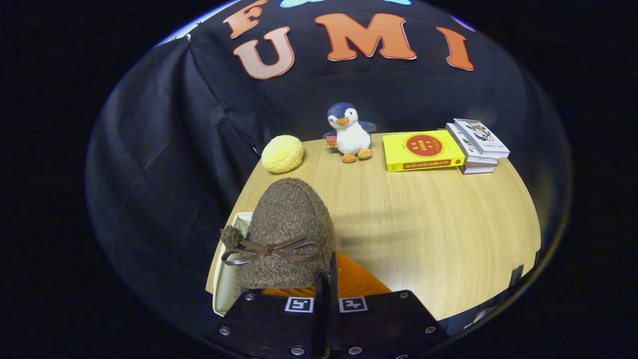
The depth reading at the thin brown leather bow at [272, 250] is 10.9 centimeters.
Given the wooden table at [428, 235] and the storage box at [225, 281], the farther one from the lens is the wooden table.
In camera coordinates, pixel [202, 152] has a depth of 82.8 centimeters.
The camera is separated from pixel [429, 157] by 43.5 centimeters.
